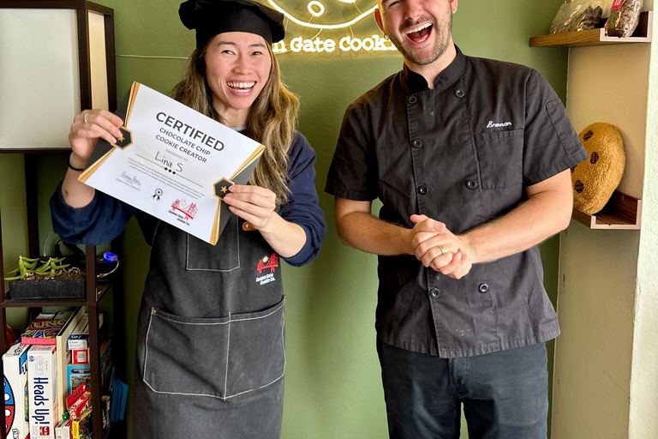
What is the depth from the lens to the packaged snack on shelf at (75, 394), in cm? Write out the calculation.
Opposite edges: (86, 382), (66, 405)
Actual size across the view ≈ 10.6 cm
Apparent size = √((86 - 66)² + (405 - 382)²) = 30 px
Focal length ≈ 600 px
Distance = focal length × actual size / apparent size = 600 × 10.6 / 30 = 212.0 cm
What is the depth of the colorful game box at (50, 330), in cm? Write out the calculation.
Opposite edges: (20, 342), (73, 312)
Actual size across the view ≈ 21.2 cm
Apparent size = √((73 - 20)² + (342 - 312)²) = 61 px
Distance = focal length × actual size / apparent size = 600 × 21.2 / 61 = 208.5 cm
